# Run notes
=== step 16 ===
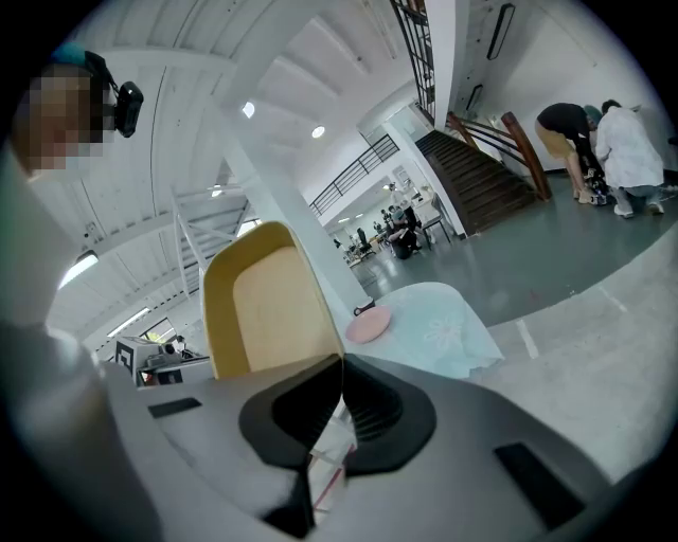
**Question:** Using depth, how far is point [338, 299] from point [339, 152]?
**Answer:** 6.97 m.

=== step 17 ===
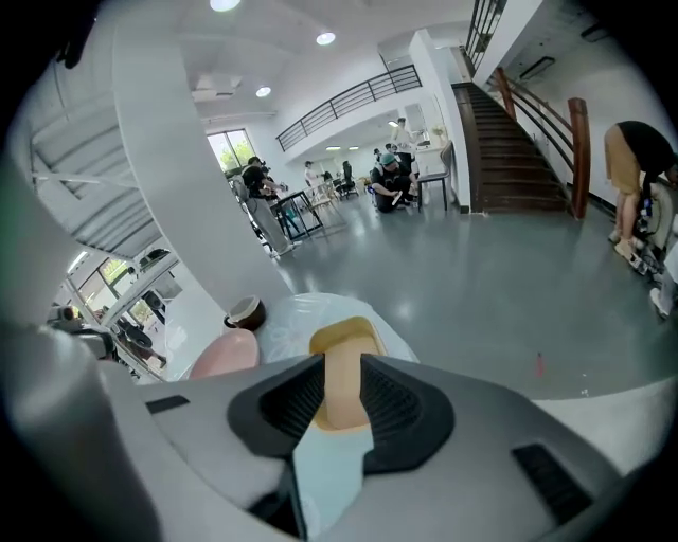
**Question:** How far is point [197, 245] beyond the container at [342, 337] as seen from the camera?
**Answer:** 0.08 m.

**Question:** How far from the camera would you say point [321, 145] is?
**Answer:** 4.96 m.

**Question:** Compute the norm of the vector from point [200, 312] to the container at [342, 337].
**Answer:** 0.75 m.

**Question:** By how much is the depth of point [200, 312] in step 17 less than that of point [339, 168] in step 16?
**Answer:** 5.37 m.

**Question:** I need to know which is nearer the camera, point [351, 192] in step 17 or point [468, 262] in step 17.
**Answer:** Point [468, 262] in step 17.

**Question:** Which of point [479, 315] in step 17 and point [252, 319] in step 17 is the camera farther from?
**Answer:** Point [479, 315] in step 17.

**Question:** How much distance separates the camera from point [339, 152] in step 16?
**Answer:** 5.68 m.

